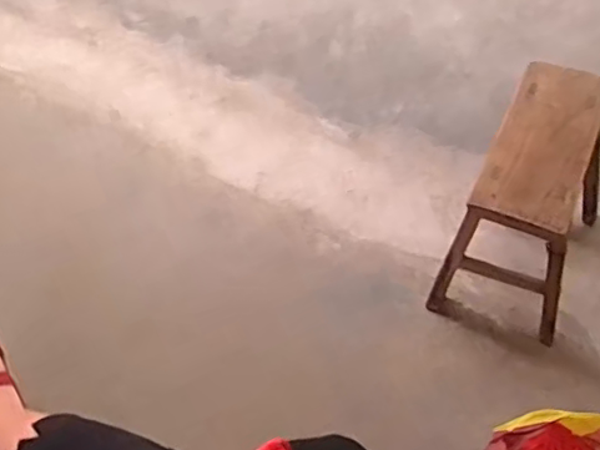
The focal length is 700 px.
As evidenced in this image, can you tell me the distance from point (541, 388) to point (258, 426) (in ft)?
1.555

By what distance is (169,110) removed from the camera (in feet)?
4.991

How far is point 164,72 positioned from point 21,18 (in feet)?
1.445

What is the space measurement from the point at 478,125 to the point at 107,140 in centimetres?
74.8

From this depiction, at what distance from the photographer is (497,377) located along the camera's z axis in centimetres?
106.5

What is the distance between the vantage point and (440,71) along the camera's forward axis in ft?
4.843

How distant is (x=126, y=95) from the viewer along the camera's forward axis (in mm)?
1575

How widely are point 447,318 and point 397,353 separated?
0.101 m

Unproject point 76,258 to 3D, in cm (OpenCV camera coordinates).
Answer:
(-38.3, 6.0, 128.7)

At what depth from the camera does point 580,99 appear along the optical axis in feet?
3.326

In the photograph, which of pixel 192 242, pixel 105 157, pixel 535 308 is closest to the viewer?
pixel 535 308

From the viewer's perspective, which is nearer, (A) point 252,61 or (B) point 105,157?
(B) point 105,157

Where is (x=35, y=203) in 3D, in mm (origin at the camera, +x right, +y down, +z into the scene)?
(-472, -37, 1352)

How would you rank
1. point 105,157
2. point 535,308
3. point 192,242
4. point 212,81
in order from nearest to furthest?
point 535,308, point 192,242, point 105,157, point 212,81

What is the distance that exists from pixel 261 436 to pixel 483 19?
1.082 metres

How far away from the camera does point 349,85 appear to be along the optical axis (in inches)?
60.17

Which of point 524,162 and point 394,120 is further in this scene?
point 394,120

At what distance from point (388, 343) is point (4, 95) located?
100.9cm

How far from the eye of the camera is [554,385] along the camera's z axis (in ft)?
3.333

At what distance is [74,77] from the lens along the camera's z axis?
64.51 inches

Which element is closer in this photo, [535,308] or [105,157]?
[535,308]

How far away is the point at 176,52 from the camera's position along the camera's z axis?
1677mm

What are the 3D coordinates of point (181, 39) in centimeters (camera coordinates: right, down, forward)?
(-26.6, -42.6, 168.5)
